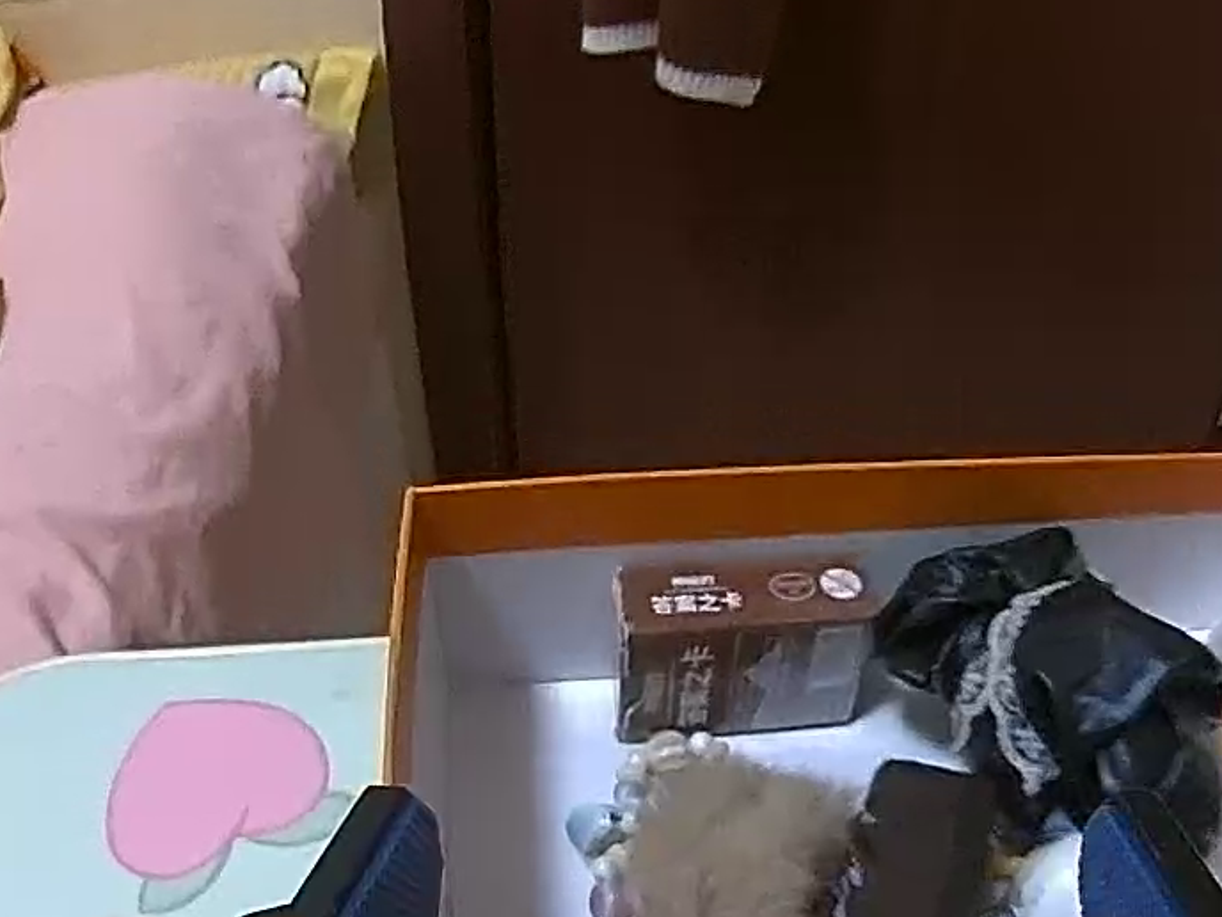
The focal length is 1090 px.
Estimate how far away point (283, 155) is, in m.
0.633
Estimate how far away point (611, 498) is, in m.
0.228
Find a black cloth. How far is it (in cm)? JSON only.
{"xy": [1119, 693], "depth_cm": 19.2}
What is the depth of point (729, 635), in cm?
23.3
